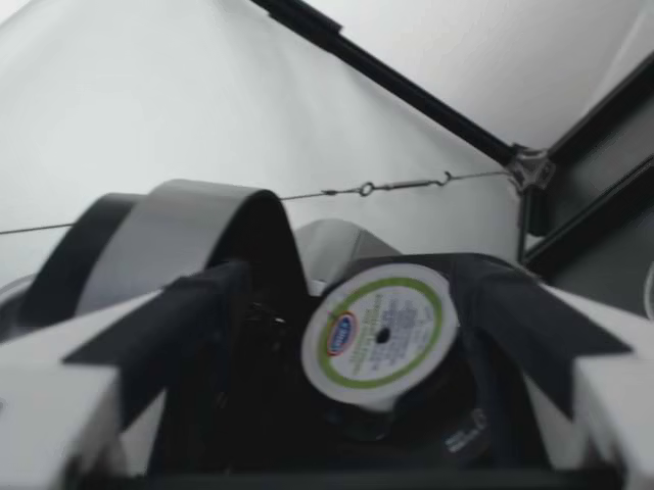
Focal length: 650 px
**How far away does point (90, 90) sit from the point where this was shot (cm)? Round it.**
64 cm

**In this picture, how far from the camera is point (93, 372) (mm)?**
67 mm

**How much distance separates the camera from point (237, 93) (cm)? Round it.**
72 cm

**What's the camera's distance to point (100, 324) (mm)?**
81 mm

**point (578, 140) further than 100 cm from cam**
nope

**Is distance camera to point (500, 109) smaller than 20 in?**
nope

